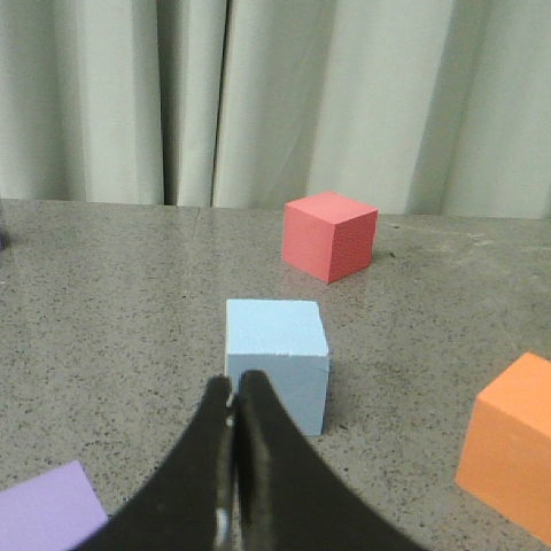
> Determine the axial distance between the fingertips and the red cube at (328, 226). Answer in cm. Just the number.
37.3
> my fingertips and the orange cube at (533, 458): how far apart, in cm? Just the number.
22.1
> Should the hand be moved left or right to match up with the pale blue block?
right
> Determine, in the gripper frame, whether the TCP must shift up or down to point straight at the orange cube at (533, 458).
down
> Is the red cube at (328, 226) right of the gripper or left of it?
right
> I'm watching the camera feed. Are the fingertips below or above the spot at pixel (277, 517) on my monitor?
above
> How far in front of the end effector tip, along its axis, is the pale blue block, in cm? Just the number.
19.7
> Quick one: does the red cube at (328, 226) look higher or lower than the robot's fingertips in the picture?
higher
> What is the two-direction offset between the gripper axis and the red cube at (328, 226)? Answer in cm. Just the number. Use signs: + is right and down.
(7.6, 7.2)
